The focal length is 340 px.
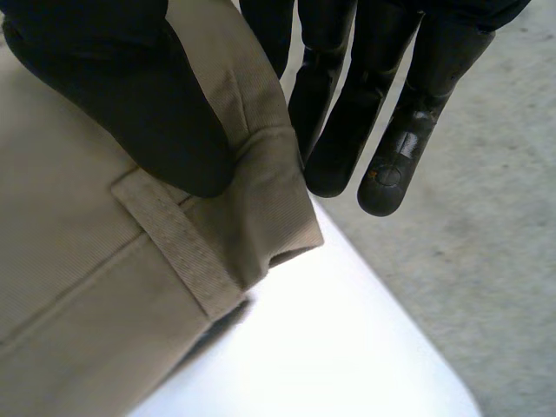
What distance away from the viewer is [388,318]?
54.0 cm

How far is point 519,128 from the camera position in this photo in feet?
1.599

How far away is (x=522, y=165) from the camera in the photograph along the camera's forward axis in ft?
1.619

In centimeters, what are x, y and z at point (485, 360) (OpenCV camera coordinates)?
(34.5, 25.5, 55.7)

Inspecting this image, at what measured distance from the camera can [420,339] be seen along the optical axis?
0.572 metres

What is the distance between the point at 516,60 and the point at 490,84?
42 mm

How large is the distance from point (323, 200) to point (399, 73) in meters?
0.240

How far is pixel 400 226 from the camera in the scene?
57.3 cm

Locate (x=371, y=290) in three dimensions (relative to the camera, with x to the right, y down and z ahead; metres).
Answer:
(0.157, 0.138, 0.556)

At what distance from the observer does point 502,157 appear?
50.1 centimetres

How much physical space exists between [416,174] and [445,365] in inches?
12.84

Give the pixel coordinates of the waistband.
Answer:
(109, 323)

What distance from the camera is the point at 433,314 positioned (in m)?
0.576

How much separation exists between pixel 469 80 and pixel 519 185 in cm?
17.1

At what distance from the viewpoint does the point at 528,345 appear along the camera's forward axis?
528 millimetres
